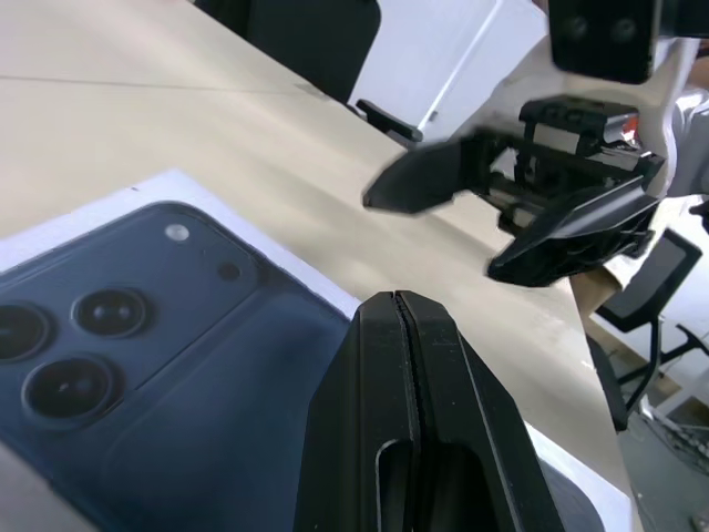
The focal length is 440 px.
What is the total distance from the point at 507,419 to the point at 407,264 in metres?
0.225

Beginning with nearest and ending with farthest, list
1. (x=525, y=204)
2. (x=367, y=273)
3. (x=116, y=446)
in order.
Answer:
1. (x=116, y=446)
2. (x=525, y=204)
3. (x=367, y=273)

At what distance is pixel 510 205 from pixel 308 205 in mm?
132

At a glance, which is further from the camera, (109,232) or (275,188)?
(275,188)

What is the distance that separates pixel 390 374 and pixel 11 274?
97 mm

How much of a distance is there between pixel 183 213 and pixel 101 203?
0.028 metres

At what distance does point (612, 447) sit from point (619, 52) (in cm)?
21.0

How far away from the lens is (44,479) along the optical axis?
7.8 centimetres

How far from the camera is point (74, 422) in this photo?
8.6 centimetres

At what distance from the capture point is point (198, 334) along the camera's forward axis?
4.49 inches

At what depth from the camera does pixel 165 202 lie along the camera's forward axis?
0.529ft

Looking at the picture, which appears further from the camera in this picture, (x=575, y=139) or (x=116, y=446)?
(x=575, y=139)

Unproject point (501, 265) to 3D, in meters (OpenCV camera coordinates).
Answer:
(0.043, -0.001, 0.125)

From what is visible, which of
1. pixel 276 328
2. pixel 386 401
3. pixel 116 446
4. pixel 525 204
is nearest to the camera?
pixel 386 401

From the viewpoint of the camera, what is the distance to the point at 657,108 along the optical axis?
16.1 centimetres

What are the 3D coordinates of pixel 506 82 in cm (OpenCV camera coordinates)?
(7.0, -8.4, 19.6)

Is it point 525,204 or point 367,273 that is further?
point 367,273

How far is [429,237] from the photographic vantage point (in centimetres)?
34.9

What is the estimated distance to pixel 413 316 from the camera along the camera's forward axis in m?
0.078

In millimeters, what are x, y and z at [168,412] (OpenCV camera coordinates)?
(-40, 32, 94)

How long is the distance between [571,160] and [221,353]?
0.474 feet

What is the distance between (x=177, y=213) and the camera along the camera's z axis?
0.513 feet

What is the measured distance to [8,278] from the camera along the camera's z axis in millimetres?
102
